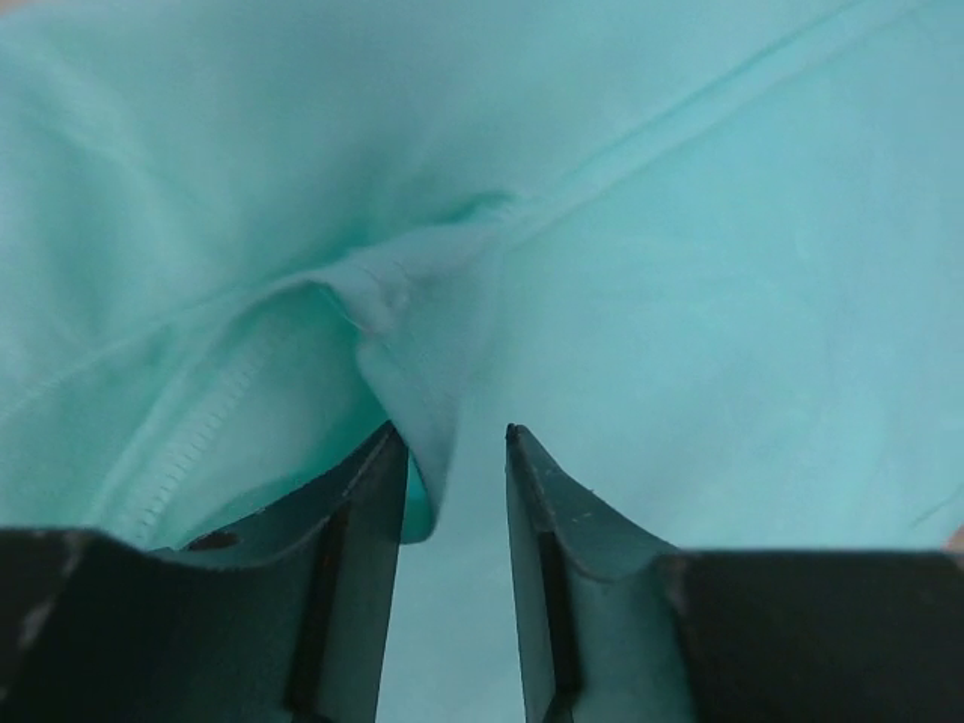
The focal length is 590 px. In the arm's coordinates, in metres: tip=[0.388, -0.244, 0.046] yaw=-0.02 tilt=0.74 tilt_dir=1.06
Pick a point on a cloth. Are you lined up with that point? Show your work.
Cloth: at (654, 232)
Spot straight below the gripper: (433, 413)
Gap right in the image: about 0.078 m
Gap up in the image: about 0.050 m
Image right, in the arm's axes = (cos(yaw), sin(yaw)) = (cos(-0.02), sin(-0.02)) = (1.000, -0.020)
Image up, in the arm's axes = (-sin(yaw), cos(yaw)) = (0.020, 1.000)
Move = gap right * image right + gap up * image up = 0.078 * (1.000, -0.020) + 0.050 * (0.020, 1.000) = (0.079, 0.048) m
Target = tip + move = (0.388, -0.244) + (0.079, 0.048) = (0.467, -0.196) m
Length of the move = sqrt(0.079^2 + 0.048^2) = 0.092 m
Lined up (within 0.02 m)? 0.092 >= 0.02, so no
